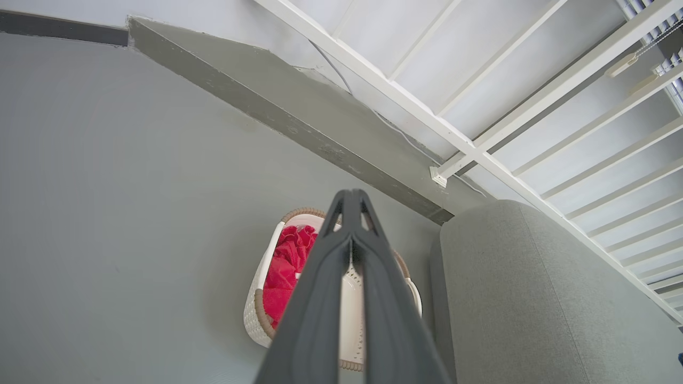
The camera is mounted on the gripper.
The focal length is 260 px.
What's the camera depth reading for the surface at (94, 61)? A rough figure will do. Approximately 54 centimetres.
Okay, the surface at (188, 204) versus the basket @ (256, 314): which one's closer to the camera? The basket @ (256, 314).
distance camera the surface at (63, 183)
A rough figure will do. Approximately 40 centimetres.
Depth estimate for the surface at (343, 63), please. A rough figure will do. Approximately 72 centimetres.
